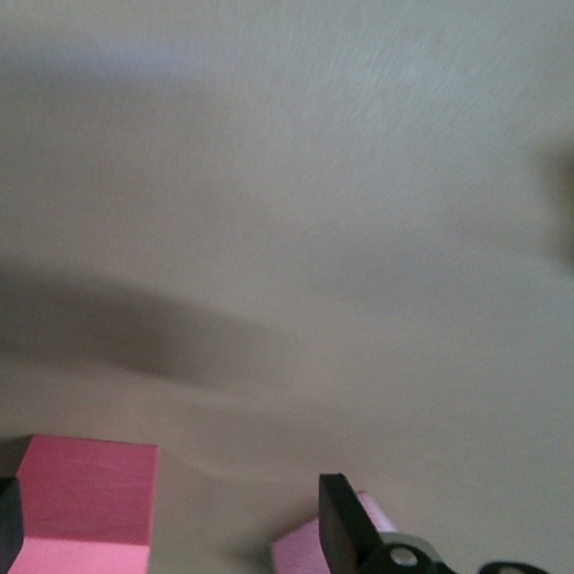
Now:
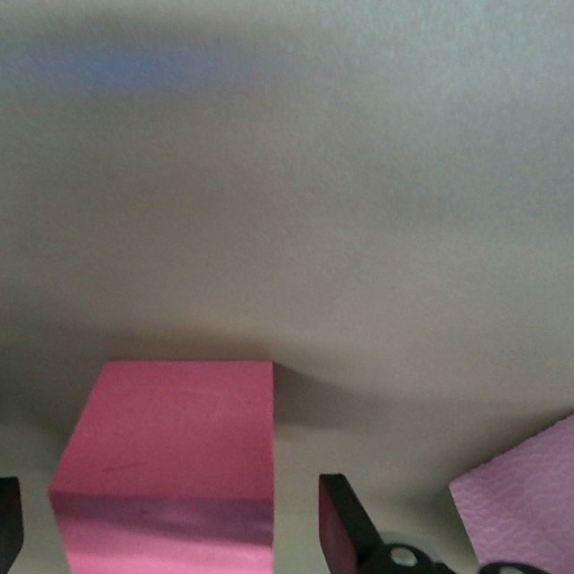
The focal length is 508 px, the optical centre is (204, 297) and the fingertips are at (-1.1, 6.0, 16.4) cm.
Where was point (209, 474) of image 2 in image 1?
[105, 530]
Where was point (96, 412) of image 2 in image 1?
[25, 475]
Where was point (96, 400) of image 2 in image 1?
[25, 466]
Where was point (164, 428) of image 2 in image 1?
[75, 491]
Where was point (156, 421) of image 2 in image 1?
[70, 485]
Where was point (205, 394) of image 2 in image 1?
[107, 467]
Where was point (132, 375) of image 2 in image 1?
[53, 449]
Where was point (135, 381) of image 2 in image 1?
[55, 453]
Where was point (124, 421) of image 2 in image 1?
[47, 483]
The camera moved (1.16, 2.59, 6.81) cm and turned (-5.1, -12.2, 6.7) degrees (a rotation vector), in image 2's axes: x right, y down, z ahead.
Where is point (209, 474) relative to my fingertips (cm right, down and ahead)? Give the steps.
Same point in image 1: (105, 530)
Lens distortion: small, but there's too little parallax to triangulate reliably
Depth by eye: about 12.9 cm
Right of the camera = (x - centre x) * depth / focal length = (209 - 204) * 12.9 / 508 = 0.1 cm
Down from the camera = (y - centre y) * depth / focal length = (474 - 297) * 12.9 / 508 = 4.5 cm
From the fingertips = (right, down, depth) - fingertips = (0.1, 4.5, 12.9) - (-1.1, 6.0, 16.4) = (1.2, -1.5, -3.5) cm
Would closing now pinch that exact spot? no
